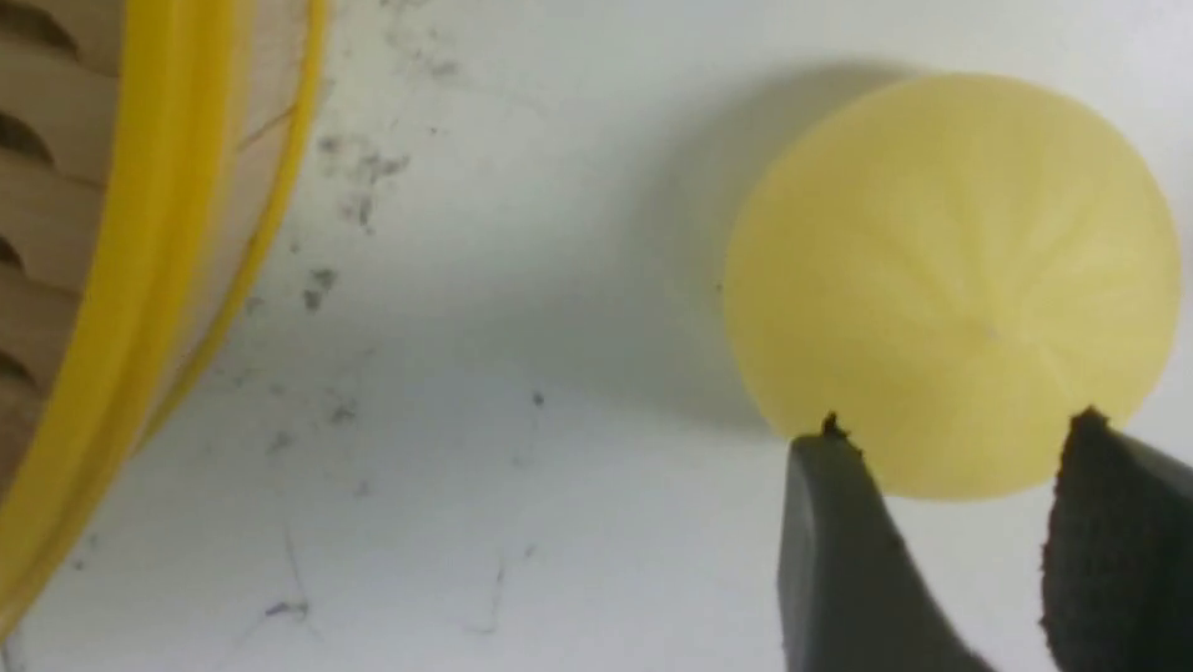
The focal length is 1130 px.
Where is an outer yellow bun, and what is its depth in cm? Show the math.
Pixel: (952, 287)
Endpoints: (774, 427), (1130, 146)
Apparent size = sqrt((1130 - 774)^2 + (427 - 146)^2) = 454 px
Physical size ≈ 5.6 cm
Distance from the camera = focal length * physical size / apparent size = 1130 * 5.6 / 454 = 13.9 cm
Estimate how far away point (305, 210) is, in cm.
16.8
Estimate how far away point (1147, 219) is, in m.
0.135
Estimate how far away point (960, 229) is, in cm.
13.5
